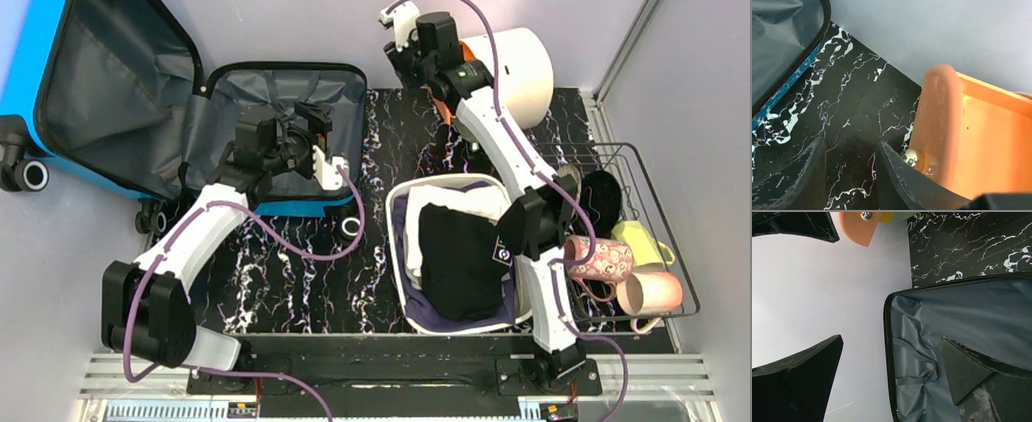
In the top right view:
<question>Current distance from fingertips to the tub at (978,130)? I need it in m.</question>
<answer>roughly 0.17 meters</answer>
